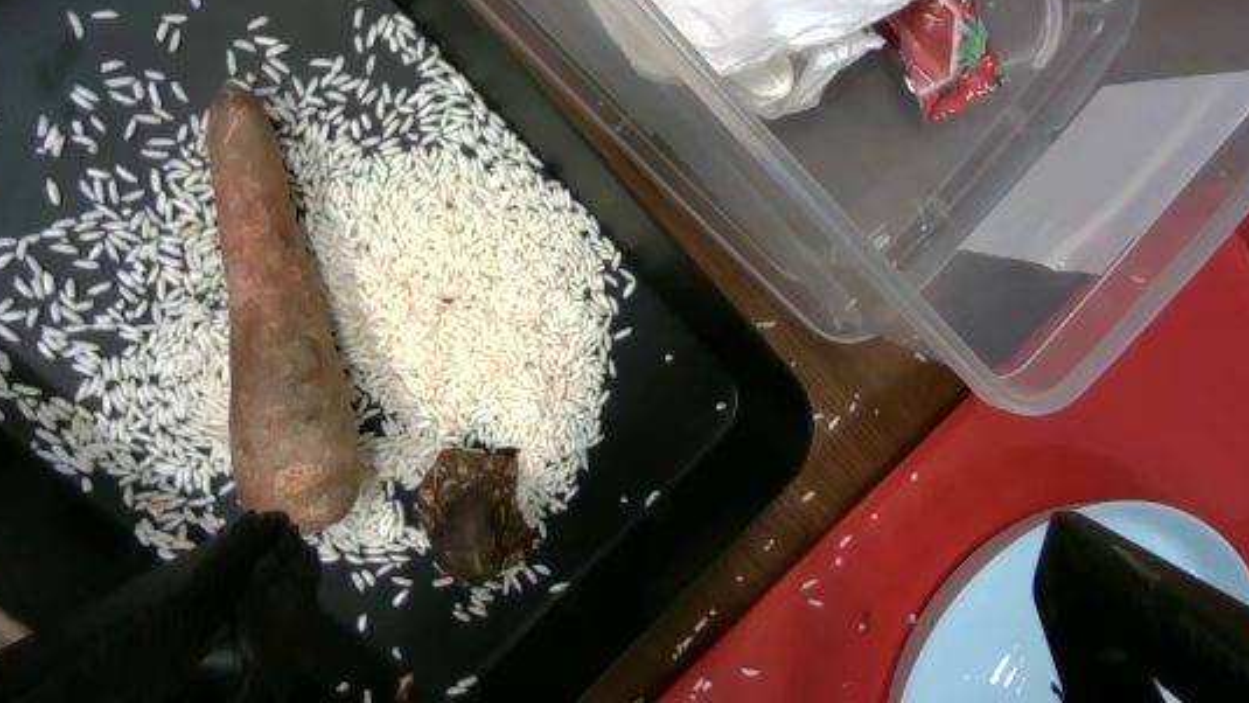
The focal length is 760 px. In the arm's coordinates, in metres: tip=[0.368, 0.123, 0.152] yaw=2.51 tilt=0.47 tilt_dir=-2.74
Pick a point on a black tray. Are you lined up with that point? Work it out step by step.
Black tray: pixel (29, 538)
Where the gripper would land: (550, 358)
Gap right in the image ≈ -0.143 m
Gap up in the image ≈ -0.043 m
Image right, in the arm's axes = (cos(yaw), sin(yaw)) = (cos(2.51), sin(2.51)) = (-0.807, 0.590)
Image up, in the arm's axes = (-sin(yaw), cos(yaw)) = (-0.590, -0.807)
Move = gap right · image right + gap up · image up = -0.143 · (-0.807, 0.590) + (-0.043) · (-0.590, -0.807) = (0.141, -0.050) m
New position = tip + move = (0.368, 0.123) + (0.141, -0.050) = (0.509, 0.073) m
Distance to move = √(0.141² + (-0.050)²) = 0.150 m
Lined up (within 0.02 m)? 0.150 ≥ 0.02, so no
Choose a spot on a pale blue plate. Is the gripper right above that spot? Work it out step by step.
Pale blue plate: pixel (979, 659)
Where the gripper would land: (550, 358)
Gap right in the image ≈ 0.170 m
Gap up in the image ≈ -0.128 m
Image right, in the arm's axes = (cos(yaw), sin(yaw)) = (cos(2.51), sin(2.51)) = (-0.807, 0.590)
Image up, in the arm's axes = (-sin(yaw), cos(yaw)) = (-0.590, -0.807)
Move = gap right · image right + gap up · image up = 0.170 · (-0.807, 0.590) + (-0.128) · (-0.590, -0.807) = (-0.062, 0.204) m
New position = tip + move = (0.368, 0.123) + (-0.062, 0.204) = (0.306, 0.327) m
Distance to move = √((-0.062)² + 0.204²) = 0.213 m
Lined up (within 0.02 m)? 0.213 ≥ 0.02, so no
